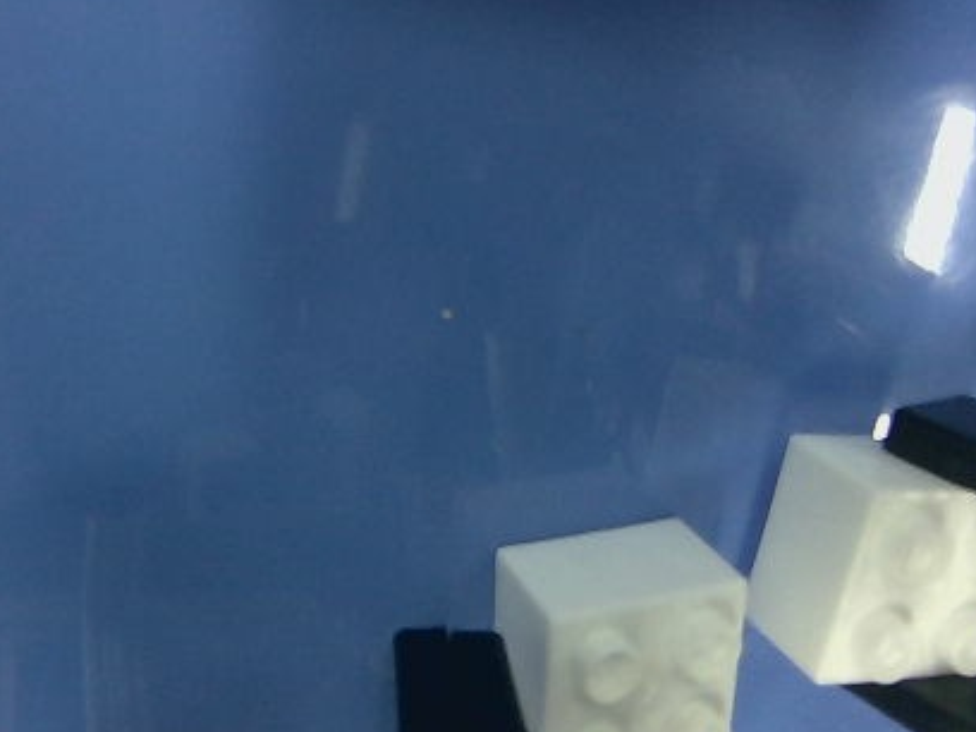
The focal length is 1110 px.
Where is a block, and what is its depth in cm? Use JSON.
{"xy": [888, 568], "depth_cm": 16.3}
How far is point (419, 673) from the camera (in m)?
0.14
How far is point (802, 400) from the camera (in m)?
0.18
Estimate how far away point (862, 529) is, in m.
0.16
